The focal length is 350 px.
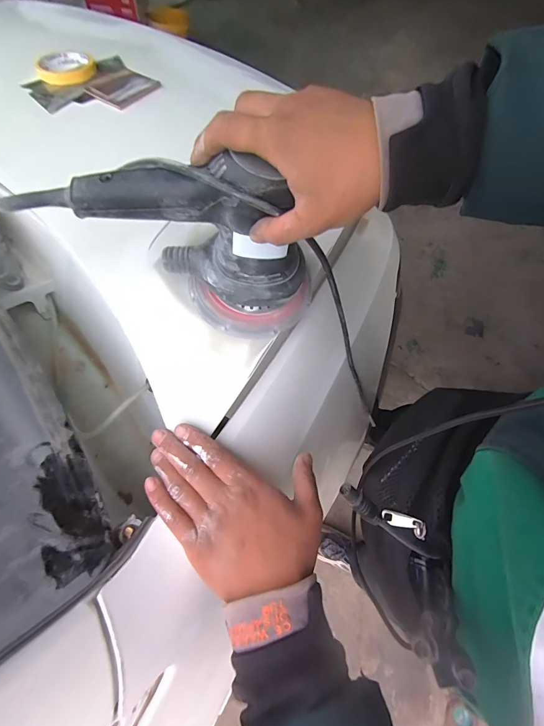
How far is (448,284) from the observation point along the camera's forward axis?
182.8 centimetres

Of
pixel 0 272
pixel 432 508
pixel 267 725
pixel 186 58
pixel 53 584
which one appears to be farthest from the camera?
pixel 186 58

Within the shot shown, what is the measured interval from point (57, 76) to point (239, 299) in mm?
562

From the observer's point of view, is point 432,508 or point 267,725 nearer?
point 267,725

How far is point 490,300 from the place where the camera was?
1883 millimetres

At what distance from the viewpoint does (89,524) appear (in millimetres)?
288

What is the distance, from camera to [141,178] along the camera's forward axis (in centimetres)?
28.2

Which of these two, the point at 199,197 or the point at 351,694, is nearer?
the point at 351,694

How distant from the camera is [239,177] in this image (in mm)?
260

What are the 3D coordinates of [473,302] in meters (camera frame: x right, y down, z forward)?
(1.097, -0.327, 1.897)

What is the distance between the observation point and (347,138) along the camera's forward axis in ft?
0.745

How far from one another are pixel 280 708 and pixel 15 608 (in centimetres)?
18.3

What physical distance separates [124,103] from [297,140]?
48.8cm

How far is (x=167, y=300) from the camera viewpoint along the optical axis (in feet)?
1.290

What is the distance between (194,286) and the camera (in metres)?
0.398

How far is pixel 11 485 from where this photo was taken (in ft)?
0.906

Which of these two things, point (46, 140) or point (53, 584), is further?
point (46, 140)

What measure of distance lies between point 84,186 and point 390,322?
0.519 m

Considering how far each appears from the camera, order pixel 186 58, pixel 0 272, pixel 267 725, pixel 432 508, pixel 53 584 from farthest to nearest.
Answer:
pixel 186 58
pixel 0 272
pixel 432 508
pixel 53 584
pixel 267 725

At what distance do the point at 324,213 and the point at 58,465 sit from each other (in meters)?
0.306

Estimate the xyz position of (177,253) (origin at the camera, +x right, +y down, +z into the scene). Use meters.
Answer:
(-0.099, -0.115, 0.363)

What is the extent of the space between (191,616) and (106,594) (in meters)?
0.078

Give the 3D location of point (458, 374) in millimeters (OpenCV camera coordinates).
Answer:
(792, 47, 1479)
